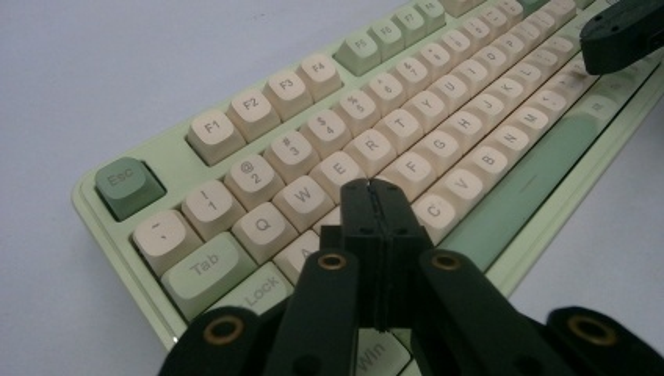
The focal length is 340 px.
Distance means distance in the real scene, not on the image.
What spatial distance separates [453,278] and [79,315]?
143 millimetres

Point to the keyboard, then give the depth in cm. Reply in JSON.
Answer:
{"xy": [437, 118], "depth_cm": 15.8}

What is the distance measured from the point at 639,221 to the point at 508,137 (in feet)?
0.272

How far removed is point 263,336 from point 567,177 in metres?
0.151

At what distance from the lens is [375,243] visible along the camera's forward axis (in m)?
0.076

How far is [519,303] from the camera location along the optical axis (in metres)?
0.141

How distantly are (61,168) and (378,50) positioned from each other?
170 mm

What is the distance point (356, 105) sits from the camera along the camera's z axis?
0.497 feet

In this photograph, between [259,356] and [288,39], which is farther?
[288,39]

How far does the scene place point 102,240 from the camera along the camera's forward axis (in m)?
0.120

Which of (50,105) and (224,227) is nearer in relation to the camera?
(224,227)

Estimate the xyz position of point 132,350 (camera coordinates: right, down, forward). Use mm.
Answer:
(-74, 61, 126)

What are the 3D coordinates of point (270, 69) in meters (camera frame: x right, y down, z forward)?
(-0.038, -0.075, 0.215)

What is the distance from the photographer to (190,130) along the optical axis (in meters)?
0.137

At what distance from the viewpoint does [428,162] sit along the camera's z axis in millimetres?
145

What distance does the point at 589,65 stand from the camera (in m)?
0.160

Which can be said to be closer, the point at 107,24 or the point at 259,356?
the point at 259,356

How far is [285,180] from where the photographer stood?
13.7 centimetres
